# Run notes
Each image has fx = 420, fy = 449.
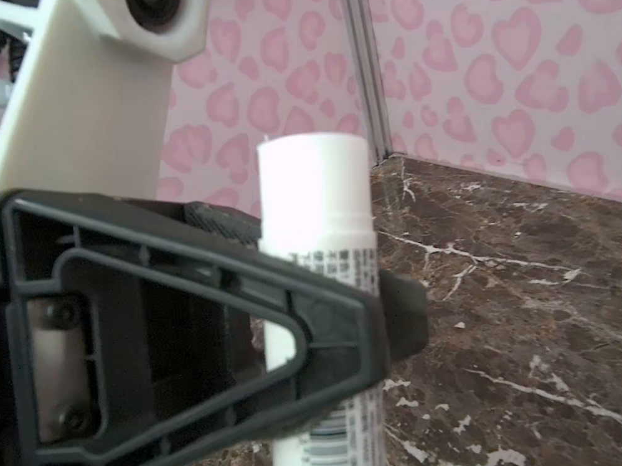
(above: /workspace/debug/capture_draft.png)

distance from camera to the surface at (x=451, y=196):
26.4in
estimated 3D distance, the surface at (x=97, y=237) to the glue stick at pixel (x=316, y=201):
1.8in
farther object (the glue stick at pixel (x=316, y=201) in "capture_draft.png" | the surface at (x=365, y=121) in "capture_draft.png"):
the surface at (x=365, y=121) in "capture_draft.png"
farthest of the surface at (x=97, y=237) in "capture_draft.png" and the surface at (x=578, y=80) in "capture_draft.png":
the surface at (x=578, y=80) in "capture_draft.png"
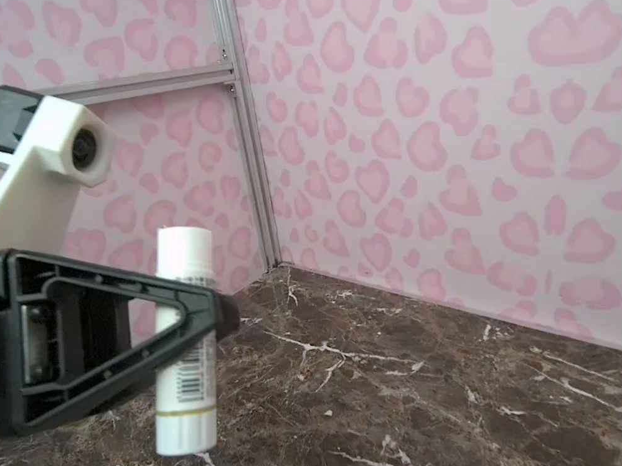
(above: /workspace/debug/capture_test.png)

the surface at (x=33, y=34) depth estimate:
25.5in
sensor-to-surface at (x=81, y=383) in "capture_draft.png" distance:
3.7in
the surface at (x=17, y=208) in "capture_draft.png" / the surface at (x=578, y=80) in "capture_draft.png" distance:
25.7in
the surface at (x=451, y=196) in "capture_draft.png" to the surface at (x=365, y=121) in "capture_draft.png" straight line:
11.5in
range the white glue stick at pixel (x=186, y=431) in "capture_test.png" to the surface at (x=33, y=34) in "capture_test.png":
27.0in
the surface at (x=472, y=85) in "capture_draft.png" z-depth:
27.1in
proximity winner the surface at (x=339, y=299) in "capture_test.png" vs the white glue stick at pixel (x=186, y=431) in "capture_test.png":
the white glue stick at pixel (x=186, y=431) in "capture_test.png"
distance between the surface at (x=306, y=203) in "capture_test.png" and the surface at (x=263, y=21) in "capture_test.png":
13.0in
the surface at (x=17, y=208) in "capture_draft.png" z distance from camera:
3.5in
